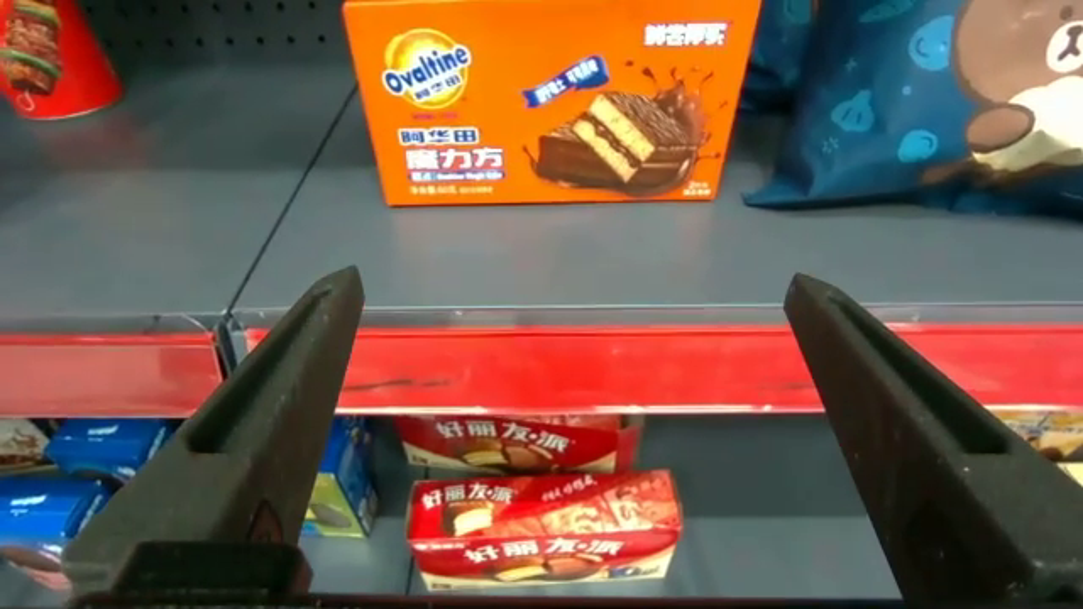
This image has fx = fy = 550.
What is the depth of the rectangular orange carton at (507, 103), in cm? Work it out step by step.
Actual size ≈ 17.8 cm
Endpoints: (362, 103), (736, 103)
Size in the image = 736 - 362 = 374 px
Depth = focal length × actual size / size in the image = 550 × 17.8 / 374 = 26.2 cm
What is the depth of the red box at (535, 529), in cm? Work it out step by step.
Actual size ≈ 24.0 cm
Endpoints: (408, 536), (680, 523)
Size in the image = √((680 - 408)² + (536 - 523)²) = 272 px
Depth = focal length × actual size / size in the image = 550 × 24.0 / 272 = 48.5 cm
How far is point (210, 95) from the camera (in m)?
0.405
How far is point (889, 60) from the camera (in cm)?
24.2
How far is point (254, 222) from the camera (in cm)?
29.2
